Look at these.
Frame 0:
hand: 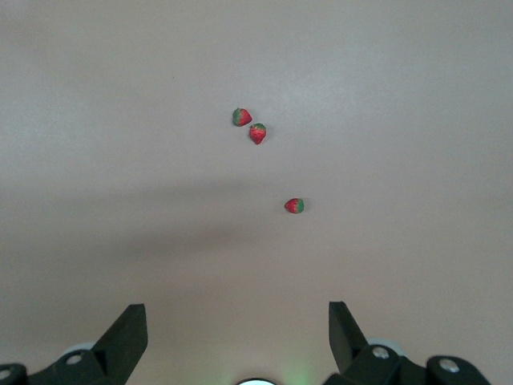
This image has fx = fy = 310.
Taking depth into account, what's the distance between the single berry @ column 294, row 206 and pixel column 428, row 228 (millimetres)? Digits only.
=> 288
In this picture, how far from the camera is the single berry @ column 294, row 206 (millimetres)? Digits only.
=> 613
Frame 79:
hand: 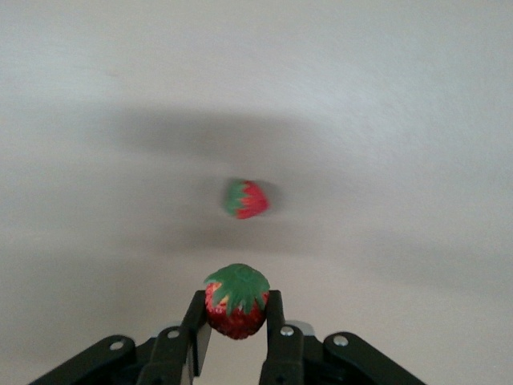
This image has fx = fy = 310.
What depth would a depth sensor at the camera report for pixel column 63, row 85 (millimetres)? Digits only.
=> 252
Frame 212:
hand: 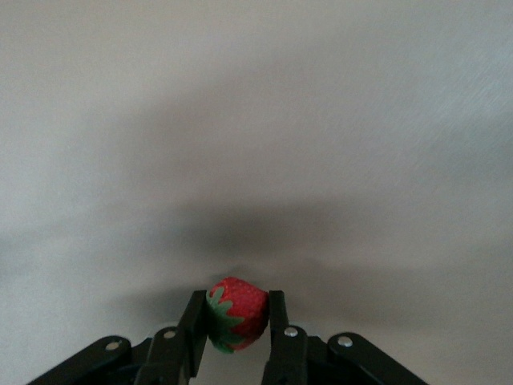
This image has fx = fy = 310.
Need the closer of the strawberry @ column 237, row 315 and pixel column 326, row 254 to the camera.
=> strawberry @ column 237, row 315
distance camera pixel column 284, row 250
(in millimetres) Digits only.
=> 190
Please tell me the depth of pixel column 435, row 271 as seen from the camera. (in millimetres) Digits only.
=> 166
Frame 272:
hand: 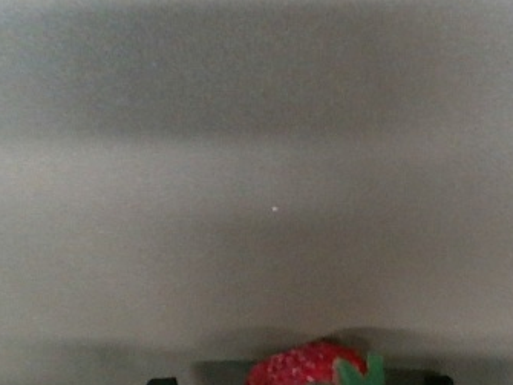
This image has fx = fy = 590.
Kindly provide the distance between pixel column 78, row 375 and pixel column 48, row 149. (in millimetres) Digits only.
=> 64
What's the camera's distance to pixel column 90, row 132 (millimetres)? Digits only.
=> 144
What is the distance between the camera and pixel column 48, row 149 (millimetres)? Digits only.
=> 148
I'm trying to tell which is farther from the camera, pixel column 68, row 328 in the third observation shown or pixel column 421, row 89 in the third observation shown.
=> pixel column 68, row 328 in the third observation shown
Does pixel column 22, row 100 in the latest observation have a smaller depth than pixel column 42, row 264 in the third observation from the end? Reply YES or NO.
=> YES
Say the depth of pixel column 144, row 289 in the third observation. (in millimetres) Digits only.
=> 224
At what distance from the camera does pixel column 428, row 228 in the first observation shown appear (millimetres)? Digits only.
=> 641
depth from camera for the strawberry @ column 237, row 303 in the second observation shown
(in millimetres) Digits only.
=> 132
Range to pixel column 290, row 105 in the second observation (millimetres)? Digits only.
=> 241
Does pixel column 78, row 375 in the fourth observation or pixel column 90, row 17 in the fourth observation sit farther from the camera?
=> pixel column 78, row 375 in the fourth observation
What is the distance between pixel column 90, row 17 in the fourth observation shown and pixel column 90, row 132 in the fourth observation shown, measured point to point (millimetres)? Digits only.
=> 26
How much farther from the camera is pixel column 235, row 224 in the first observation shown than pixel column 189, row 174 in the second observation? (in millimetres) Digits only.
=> 378
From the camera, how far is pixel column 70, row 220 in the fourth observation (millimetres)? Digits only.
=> 153
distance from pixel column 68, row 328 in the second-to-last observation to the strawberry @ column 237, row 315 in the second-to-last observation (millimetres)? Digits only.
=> 195
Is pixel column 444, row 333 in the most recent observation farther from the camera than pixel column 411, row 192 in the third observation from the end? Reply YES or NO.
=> NO
